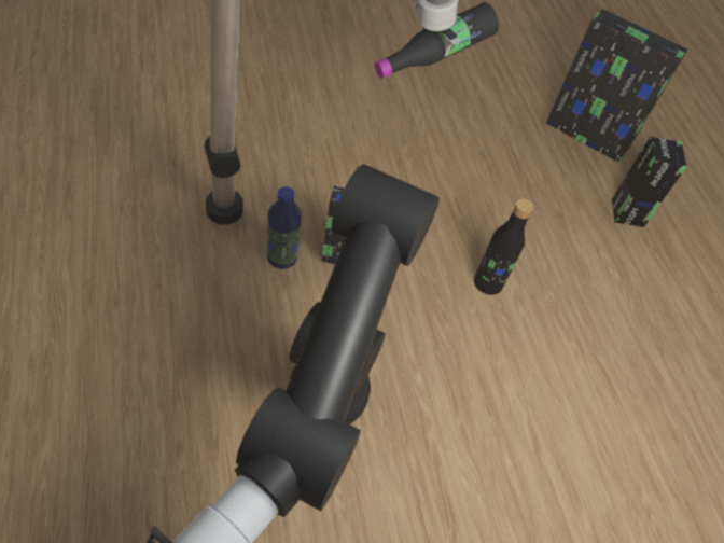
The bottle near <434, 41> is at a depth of 1.22 m.
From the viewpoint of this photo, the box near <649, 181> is 1.44 m away.
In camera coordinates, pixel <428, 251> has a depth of 1.44 m.
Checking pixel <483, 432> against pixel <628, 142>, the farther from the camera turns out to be pixel <628, 142>.
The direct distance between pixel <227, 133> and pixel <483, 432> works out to 0.68 m.
